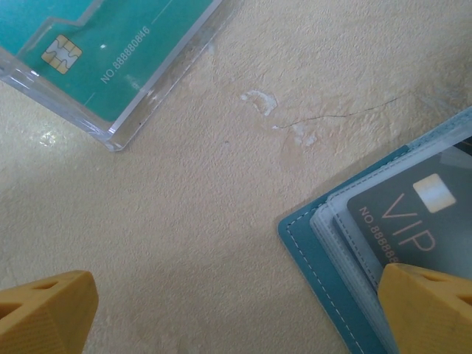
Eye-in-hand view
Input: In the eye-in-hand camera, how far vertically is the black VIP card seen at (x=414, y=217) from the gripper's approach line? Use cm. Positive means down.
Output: -2
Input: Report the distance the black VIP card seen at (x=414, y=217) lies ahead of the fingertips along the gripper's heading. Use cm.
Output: 1
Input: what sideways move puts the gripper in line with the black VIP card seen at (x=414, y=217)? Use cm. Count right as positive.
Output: 6
